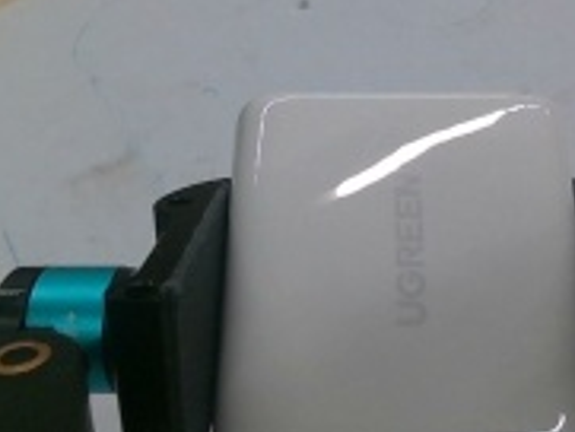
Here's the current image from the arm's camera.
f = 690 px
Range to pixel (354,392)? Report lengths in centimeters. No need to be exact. approx. 8 centimeters
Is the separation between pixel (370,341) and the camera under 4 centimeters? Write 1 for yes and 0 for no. 0
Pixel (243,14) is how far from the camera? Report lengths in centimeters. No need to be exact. approx. 30 centimeters
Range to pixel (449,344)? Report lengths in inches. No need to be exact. approx. 3 inches
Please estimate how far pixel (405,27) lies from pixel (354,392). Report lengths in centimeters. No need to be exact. approx. 22 centimeters
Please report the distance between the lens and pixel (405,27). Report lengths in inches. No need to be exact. approx. 11 inches
